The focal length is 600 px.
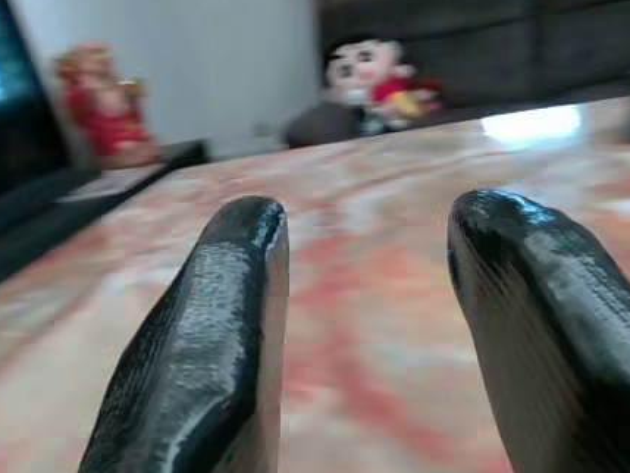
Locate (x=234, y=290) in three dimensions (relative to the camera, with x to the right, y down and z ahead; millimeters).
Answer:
(-9, 6, 64)

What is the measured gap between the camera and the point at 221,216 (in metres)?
0.086

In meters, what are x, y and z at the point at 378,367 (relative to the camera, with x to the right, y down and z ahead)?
(0.029, 0.062, 0.275)

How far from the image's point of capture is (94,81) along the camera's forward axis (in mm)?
1360

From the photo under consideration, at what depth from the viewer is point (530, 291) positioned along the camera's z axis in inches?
2.62

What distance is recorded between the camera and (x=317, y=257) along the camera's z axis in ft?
1.353

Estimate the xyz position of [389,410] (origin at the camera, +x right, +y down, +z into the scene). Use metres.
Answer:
(0.031, 0.073, 0.245)

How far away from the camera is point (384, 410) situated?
0.245m

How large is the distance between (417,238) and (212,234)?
337 millimetres

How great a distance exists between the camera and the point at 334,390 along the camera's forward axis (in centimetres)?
26.7

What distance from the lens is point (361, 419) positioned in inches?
9.59

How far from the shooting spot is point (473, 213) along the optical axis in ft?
0.272

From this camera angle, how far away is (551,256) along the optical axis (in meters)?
0.067

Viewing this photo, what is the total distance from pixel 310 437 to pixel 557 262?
19.4cm

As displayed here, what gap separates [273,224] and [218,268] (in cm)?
1.7
